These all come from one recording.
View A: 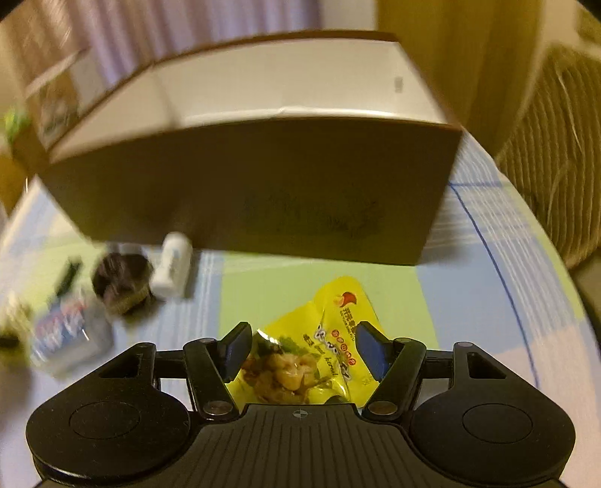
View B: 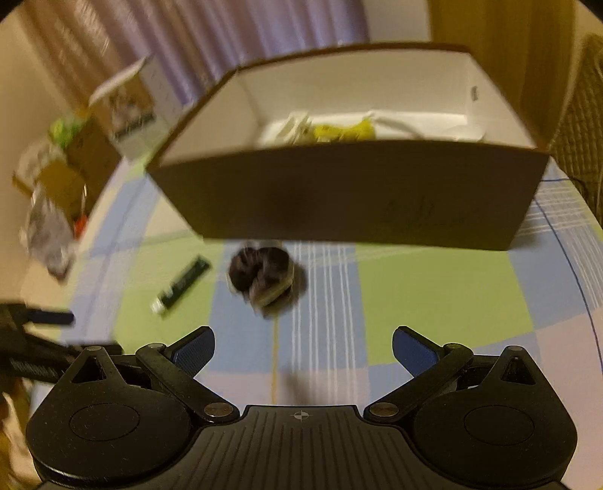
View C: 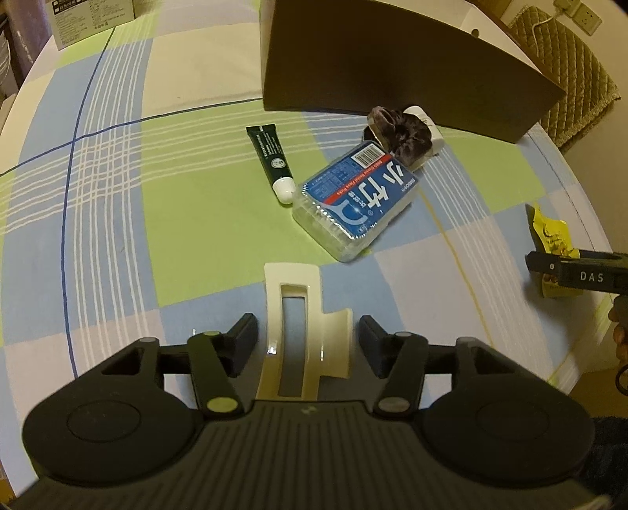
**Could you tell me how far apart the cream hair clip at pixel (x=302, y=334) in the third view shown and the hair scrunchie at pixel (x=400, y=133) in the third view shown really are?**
17.5 centimetres.

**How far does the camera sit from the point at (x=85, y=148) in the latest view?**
19.1 centimetres.

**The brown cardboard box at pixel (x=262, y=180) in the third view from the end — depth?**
15.2 centimetres.

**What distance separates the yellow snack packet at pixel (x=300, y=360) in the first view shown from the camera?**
14.3 centimetres.

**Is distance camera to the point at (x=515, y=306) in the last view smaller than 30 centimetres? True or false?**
True.

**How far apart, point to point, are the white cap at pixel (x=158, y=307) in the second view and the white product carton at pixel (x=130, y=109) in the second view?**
41.3 centimetres.

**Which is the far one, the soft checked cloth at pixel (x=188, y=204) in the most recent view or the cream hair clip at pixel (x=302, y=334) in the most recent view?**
The soft checked cloth.

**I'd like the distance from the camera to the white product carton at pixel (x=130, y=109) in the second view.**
41.6 centimetres.

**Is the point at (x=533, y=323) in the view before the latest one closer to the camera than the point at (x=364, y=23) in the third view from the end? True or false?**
True.

